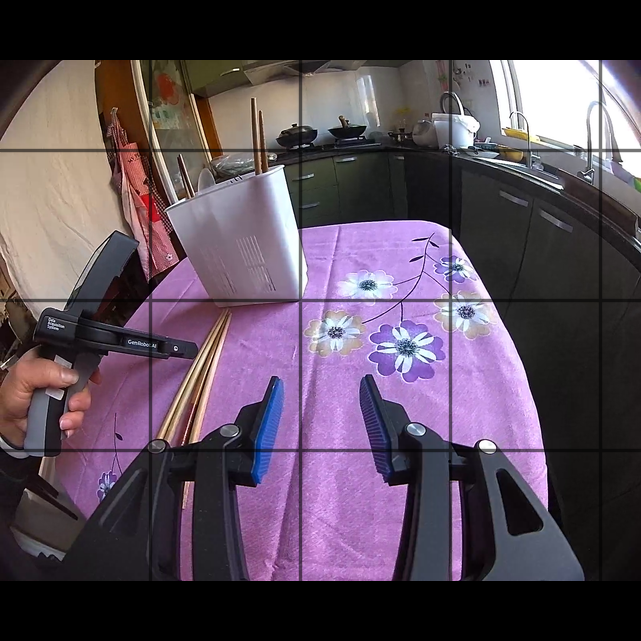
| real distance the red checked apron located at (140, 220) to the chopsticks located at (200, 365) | 1.202 m |
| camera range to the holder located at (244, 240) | 0.247 m |
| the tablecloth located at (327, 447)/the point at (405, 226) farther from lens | The point at (405, 226) |
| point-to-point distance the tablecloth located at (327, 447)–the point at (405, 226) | 0.394 m |
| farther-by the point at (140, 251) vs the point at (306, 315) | 0.733 m |
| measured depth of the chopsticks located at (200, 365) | 0.250 m |
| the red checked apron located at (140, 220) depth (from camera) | 0.950 m |
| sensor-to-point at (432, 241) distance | 0.354 m |
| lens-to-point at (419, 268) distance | 0.307 m |
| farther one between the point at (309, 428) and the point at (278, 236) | The point at (278, 236) |
